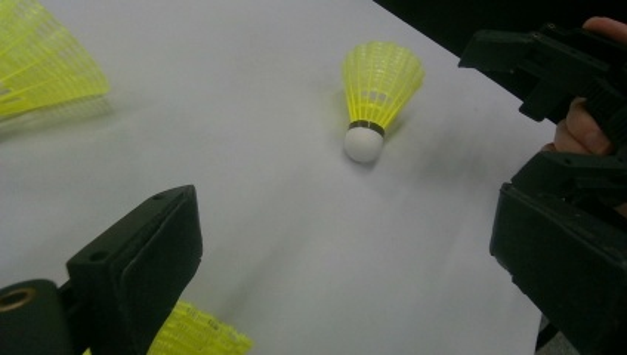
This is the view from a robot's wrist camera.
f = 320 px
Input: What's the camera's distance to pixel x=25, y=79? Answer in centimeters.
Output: Around 16 centimeters
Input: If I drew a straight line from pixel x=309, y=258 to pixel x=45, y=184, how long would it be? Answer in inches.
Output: Around 5 inches
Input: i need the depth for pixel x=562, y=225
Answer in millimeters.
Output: Around 69 millimeters
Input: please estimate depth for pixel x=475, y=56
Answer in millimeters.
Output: Around 200 millimeters
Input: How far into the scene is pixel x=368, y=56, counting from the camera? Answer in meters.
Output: Around 0.23 meters
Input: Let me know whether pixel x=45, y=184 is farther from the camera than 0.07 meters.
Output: Yes
